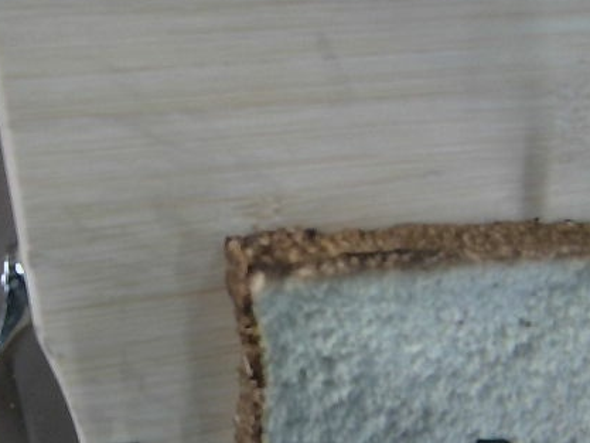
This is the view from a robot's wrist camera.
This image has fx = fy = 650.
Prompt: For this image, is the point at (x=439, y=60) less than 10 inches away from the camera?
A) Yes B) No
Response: A

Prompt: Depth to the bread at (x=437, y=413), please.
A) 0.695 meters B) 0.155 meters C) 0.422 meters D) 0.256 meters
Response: B

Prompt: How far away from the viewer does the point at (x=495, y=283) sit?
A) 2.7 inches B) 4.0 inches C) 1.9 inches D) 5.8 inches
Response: D

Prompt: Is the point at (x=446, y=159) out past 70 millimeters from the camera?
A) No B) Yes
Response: B

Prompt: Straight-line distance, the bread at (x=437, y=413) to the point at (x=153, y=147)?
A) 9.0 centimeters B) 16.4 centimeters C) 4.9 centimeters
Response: A

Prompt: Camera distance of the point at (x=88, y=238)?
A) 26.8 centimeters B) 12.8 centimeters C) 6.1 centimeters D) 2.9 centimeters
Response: B

